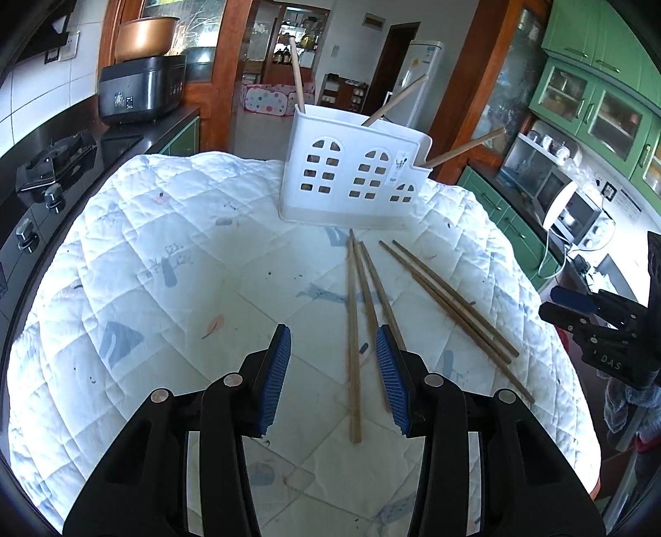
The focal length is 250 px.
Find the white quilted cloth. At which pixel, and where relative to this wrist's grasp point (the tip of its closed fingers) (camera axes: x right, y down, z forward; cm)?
[165,256], offset (-18.3, -4.6, 10.4)

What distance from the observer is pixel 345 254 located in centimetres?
30.9

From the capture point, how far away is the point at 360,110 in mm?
3695

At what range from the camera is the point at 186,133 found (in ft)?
2.19

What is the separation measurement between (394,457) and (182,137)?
3.042 feet

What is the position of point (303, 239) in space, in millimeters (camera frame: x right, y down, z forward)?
(-36, -34, 309)

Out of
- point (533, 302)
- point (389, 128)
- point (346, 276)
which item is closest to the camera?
point (346, 276)

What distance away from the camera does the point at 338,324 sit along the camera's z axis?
237 mm

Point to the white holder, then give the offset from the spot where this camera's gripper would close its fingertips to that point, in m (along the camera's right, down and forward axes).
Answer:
(351, 181), offset (0.023, -0.138, 0.168)

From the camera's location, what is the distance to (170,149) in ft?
1.86

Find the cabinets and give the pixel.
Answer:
(598, 83)

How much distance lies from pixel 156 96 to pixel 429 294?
884mm

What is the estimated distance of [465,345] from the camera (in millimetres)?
255

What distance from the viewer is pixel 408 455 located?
16.0 cm

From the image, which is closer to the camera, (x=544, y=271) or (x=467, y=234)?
(x=467, y=234)

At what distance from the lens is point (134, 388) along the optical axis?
0.14 meters

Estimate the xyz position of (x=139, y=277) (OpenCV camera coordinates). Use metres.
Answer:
(-0.198, 0.011, 0.206)

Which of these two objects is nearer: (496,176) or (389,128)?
(389,128)

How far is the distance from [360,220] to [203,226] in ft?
0.68

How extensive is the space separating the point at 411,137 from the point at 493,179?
3.503 ft
